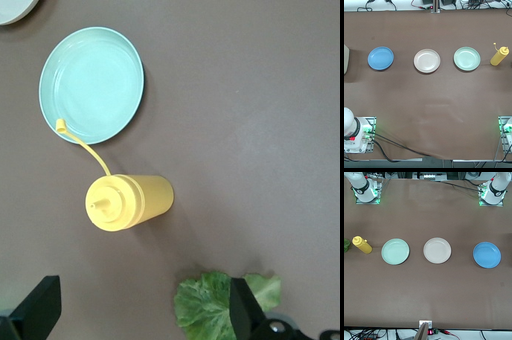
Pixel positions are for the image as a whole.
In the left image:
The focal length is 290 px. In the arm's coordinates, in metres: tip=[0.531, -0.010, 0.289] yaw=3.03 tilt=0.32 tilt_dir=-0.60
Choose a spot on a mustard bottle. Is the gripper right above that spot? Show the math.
Mustard bottle: at (129, 202)
Spot straight below the gripper: (211, 223)
Error right in the picture ≈ -0.066 m
Error up in the picture ≈ 0.041 m
Picture right, in the arm's axes = (cos(yaw), sin(yaw)) = (cos(3.03), sin(3.03)) = (-0.994, 0.111)
Picture up, in the arm's axes = (-sin(yaw), cos(yaw)) = (-0.111, -0.994)
Move = error right × picture right + error up × picture up = -0.066 × (-0.994, 0.111) + 0.041 × (-0.111, -0.994) = (0.061, -0.048) m
Target = tip + move = (0.531, -0.010) + (0.061, -0.048) = (0.592, -0.058) m
Distance to move = √(0.061² + (-0.048)²) = 0.078 m
Lined up (within 0.02 m)? 0.078 ≥ 0.02, so no
